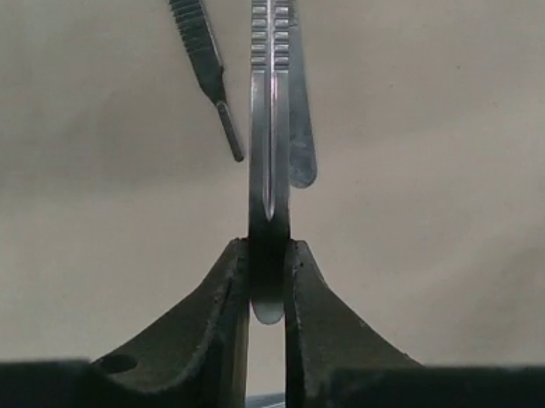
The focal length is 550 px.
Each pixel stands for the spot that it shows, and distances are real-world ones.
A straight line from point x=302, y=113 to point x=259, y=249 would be 0.060 metres long.
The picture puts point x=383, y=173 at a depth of 0.206 metres.
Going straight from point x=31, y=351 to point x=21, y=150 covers 0.090 metres.
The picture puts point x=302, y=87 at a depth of 0.181 metres.
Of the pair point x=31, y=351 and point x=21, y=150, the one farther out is point x=31, y=351.
